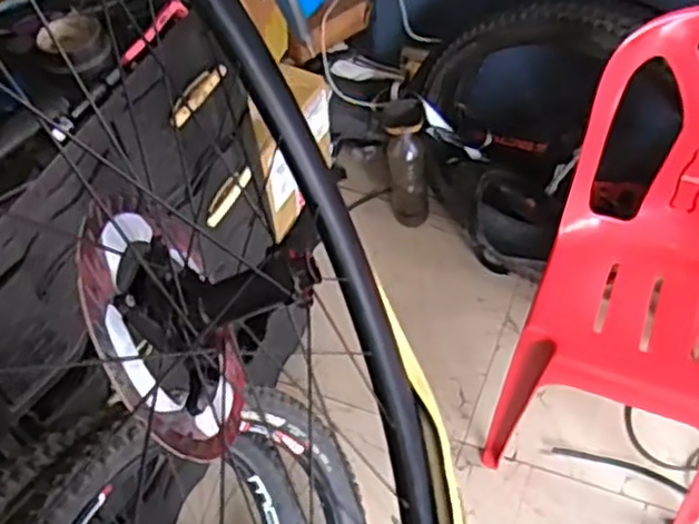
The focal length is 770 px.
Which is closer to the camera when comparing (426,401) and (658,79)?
(426,401)

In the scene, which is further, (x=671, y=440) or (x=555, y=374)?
(x=671, y=440)

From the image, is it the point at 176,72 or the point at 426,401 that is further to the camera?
the point at 176,72

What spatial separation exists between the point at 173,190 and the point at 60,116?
0.254m

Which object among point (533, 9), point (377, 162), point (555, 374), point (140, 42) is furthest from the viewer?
point (377, 162)

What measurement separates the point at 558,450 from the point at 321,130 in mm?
843

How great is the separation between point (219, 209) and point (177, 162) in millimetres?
158

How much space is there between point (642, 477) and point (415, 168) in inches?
33.01

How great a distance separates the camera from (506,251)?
5.865 ft

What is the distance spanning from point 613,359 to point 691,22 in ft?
1.759

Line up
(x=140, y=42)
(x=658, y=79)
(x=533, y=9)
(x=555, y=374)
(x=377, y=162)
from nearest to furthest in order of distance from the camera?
(x=140, y=42) → (x=555, y=374) → (x=533, y=9) → (x=658, y=79) → (x=377, y=162)

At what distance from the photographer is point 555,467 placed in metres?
1.561

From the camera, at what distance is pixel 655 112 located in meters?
1.765

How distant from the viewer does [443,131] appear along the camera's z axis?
1734mm

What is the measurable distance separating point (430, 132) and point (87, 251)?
1.409 meters

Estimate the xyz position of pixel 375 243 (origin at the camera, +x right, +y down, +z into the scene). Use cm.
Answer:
(6.9, -4.8, 199.6)

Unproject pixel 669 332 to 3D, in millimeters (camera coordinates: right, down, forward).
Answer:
(534, 117, 1266)

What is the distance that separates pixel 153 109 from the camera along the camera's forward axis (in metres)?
1.084

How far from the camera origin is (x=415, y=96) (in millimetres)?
1734

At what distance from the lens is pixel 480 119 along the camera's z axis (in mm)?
1820

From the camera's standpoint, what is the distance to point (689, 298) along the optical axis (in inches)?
51.88

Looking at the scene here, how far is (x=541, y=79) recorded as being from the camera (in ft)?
5.760

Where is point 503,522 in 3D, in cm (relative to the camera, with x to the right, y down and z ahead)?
(30.4, 51.3, 149.4)
